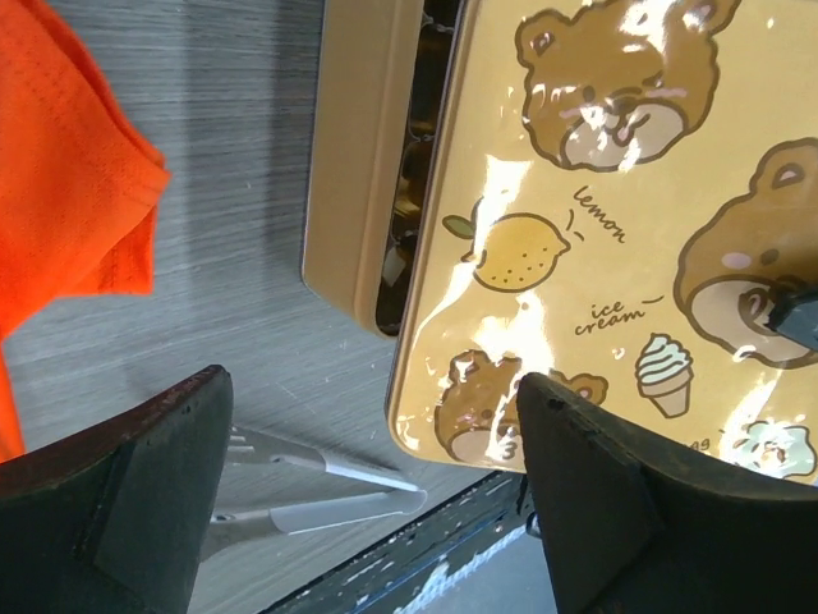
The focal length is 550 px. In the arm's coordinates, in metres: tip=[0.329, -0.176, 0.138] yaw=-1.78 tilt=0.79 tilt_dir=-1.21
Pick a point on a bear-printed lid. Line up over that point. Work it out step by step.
Bear-printed lid: pixel (678, 178)
Where the gripper would land: (185, 248)
Offset right in the image ≈ 0.104 m
Offset up in the image ≈ 0.041 m
Image right, in the arm's axes = (cos(yaw), sin(yaw)) = (cos(-1.78), sin(-1.78)) = (-0.208, -0.978)
Image up, in the arm's axes = (-sin(yaw), cos(yaw)) = (0.978, -0.208)
Move = offset right · image right + offset up · image up = 0.104 · (-0.208, -0.978) + 0.041 · (0.978, -0.208) = (0.018, -0.110) m
Goal = tip + move = (0.329, -0.176) + (0.018, -0.110) = (0.347, -0.286) m
Distance to move = √(0.018² + (-0.110)²) = 0.111 m
Lined up already (within 0.02 m)? 0.111 ≥ 0.02, so no
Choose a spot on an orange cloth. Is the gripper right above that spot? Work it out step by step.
Orange cloth: pixel (4, 178)
Where the gripper would land: (185, 248)
Offset right in the image ≈ -0.059 m
Offset up in the image ≈ 0.043 m
Image right, in the arm's axes = (cos(yaw), sin(yaw)) = (cos(-1.78), sin(-1.78)) = (-0.208, -0.978)
Image up, in the arm's axes = (-sin(yaw), cos(yaw)) = (0.978, -0.208)
Move = offset right · image right + offset up · image up = -0.059 · (-0.208, -0.978) + 0.043 · (0.978, -0.208) = (0.054, 0.049) m
Goal = tip + move = (0.329, -0.176) + (0.054, 0.049) = (0.383, -0.127) m
Distance to move = √(0.054² + 0.049²) = 0.073 m
Lined up (within 0.02 m)? 0.073 ≥ 0.02, so no
